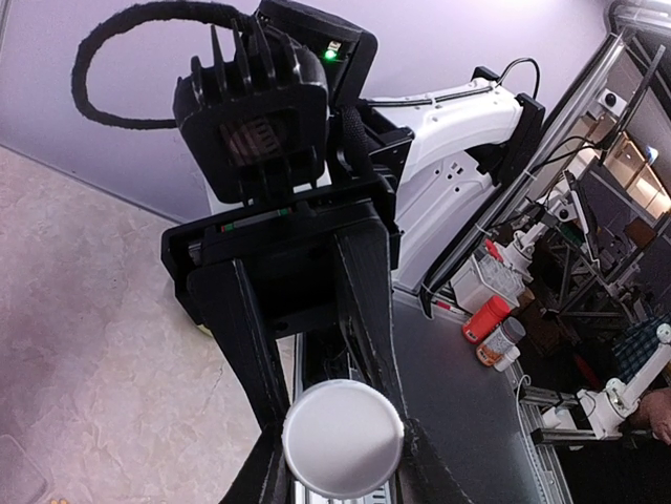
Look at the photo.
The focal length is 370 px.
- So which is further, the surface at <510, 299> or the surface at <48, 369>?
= surface at <510, 299>
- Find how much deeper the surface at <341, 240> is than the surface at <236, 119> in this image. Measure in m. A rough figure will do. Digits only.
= 0.06
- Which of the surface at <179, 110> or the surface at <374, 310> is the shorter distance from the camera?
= surface at <179, 110>
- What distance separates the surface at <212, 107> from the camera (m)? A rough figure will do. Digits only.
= 0.07
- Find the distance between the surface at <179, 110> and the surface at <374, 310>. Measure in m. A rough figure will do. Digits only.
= 0.09
